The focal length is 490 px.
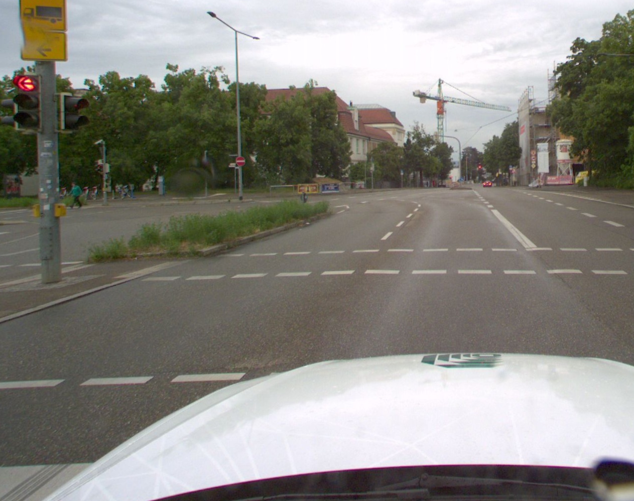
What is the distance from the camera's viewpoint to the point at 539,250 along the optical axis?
864 cm

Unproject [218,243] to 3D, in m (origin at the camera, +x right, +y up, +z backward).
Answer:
(-2.01, 0.22, -11.96)

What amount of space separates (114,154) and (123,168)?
1667 mm

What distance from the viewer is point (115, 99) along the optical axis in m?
57.1

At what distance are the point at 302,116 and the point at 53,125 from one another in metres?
23.6

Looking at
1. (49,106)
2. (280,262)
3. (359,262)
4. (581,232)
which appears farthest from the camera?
(49,106)

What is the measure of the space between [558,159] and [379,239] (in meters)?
62.0

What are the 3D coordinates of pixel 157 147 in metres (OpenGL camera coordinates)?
(-16.15, 11.13, -57.82)

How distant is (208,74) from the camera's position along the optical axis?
178 ft

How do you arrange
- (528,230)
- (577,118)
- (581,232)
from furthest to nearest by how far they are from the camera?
(577,118), (528,230), (581,232)

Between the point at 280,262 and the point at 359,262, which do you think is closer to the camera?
the point at 359,262

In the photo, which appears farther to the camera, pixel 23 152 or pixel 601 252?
pixel 23 152

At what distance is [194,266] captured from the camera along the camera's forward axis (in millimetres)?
9729

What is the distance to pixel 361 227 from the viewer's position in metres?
14.5

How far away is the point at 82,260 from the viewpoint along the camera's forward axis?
12364 mm

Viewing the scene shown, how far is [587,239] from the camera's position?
9951mm

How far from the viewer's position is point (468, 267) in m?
7.68

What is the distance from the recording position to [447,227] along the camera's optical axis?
13465 mm

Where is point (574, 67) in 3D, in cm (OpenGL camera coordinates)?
(2347, 1642, -3914)

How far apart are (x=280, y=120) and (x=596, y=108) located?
3148 cm

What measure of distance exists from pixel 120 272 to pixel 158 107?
57885 millimetres

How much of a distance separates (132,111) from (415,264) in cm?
5232

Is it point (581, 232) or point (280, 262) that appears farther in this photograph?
point (581, 232)
